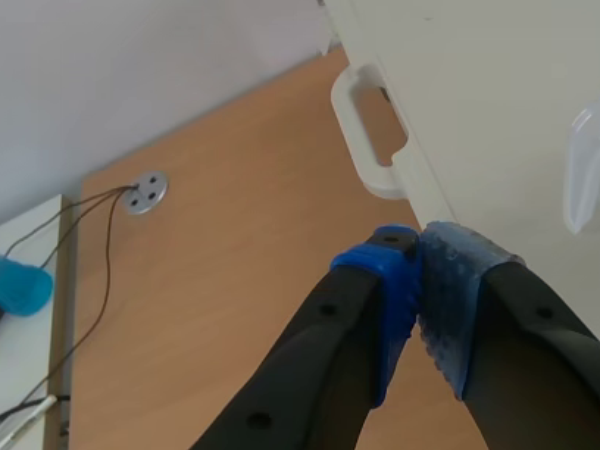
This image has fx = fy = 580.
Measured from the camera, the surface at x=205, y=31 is 80.3 cm away.
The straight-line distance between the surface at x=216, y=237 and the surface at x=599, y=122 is 54.2 cm.
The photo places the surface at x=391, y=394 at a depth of 53.5 cm.
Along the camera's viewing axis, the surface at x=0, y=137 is 86.5 cm out.
